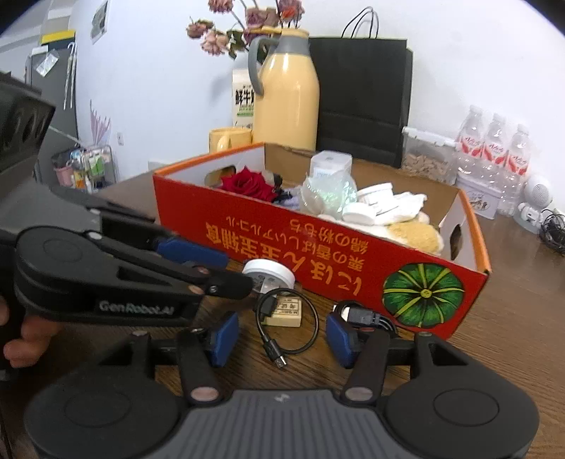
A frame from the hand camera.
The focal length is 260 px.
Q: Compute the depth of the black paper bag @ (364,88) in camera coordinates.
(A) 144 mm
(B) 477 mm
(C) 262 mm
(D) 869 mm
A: B
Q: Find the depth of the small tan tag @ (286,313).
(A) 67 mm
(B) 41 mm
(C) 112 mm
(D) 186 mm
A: D
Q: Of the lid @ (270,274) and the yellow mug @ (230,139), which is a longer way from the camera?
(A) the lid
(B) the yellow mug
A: B
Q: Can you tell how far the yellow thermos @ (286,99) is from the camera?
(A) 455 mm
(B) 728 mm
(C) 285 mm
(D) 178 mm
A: A
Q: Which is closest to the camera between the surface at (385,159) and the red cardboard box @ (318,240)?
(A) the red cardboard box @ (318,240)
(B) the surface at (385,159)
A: A
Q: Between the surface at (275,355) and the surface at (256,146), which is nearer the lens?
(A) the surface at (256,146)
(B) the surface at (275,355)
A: B
